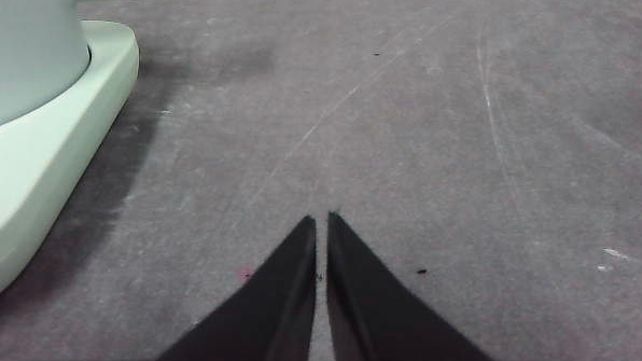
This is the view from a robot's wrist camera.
- In the image from the wrist camera, what shift lines the gripper up on the small steamer @ [15, 41]?
- Left: 16.6 cm, then up: 1.3 cm.
- how much further does the gripper need to advance to be level with the small steamer @ [15, 41]
- About 15.9 cm.
